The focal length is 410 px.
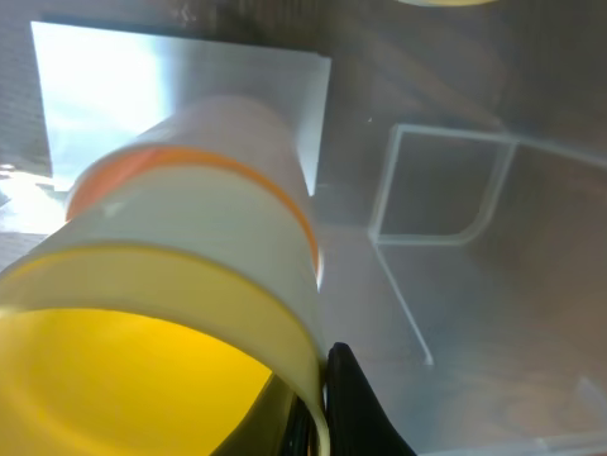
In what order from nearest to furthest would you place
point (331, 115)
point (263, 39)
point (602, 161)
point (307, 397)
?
point (307, 397), point (263, 39), point (331, 115), point (602, 161)

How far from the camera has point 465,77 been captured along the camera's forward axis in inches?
8.48

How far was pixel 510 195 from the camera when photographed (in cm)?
25.8

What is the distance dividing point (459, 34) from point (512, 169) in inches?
3.58

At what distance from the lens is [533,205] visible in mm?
266

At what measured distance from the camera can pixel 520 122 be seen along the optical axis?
0.23m

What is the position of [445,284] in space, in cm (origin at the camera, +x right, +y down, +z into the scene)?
(9.8, 3.9, 28.1)

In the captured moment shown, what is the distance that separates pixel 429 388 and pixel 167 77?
294 mm

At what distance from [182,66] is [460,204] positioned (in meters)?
0.18

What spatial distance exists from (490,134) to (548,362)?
0.759 feet

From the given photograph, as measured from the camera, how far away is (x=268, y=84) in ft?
0.64

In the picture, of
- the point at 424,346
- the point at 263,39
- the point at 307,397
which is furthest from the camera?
the point at 424,346

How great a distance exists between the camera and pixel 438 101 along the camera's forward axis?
0.22 metres

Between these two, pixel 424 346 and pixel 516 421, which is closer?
pixel 424 346

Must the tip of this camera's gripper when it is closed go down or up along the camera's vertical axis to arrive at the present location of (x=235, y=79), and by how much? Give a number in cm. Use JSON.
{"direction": "up", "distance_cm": 10.3}

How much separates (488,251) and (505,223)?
0.072ft

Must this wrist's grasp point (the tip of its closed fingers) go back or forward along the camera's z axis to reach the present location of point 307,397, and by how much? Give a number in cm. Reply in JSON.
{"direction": "back", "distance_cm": 1.9}

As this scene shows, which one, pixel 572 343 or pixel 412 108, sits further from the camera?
pixel 572 343

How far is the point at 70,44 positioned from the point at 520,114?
23.1cm

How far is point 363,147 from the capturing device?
221 mm

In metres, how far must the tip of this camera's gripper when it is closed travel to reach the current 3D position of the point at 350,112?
0.15

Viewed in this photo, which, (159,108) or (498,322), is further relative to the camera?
(498,322)

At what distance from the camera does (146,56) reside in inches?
7.05

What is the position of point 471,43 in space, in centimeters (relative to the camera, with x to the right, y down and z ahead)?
(8.6, -9.5, 20.7)

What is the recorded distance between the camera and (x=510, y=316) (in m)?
0.31

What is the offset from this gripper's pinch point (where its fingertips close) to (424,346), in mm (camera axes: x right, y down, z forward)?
(88, 54, 210)

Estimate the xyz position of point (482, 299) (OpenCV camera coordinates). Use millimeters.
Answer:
(131, 52, 295)
